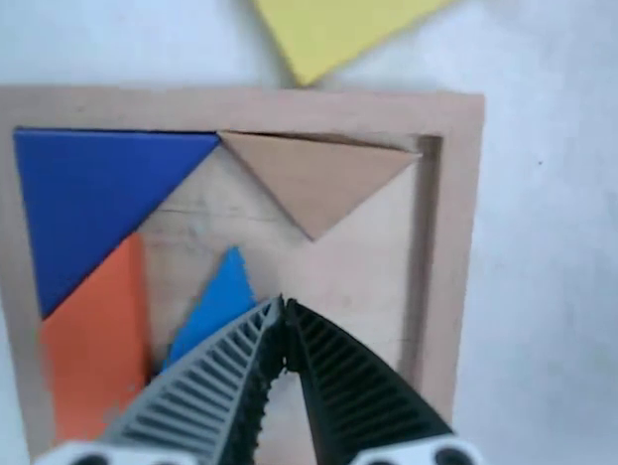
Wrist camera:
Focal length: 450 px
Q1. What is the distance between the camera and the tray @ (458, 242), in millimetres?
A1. 113

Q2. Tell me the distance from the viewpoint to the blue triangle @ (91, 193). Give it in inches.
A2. 4.2

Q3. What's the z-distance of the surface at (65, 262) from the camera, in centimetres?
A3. 11.0

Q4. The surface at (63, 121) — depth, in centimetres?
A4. 10.3

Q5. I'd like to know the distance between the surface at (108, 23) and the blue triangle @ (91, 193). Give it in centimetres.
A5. 3.9

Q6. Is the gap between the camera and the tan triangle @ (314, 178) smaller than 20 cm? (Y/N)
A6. Y

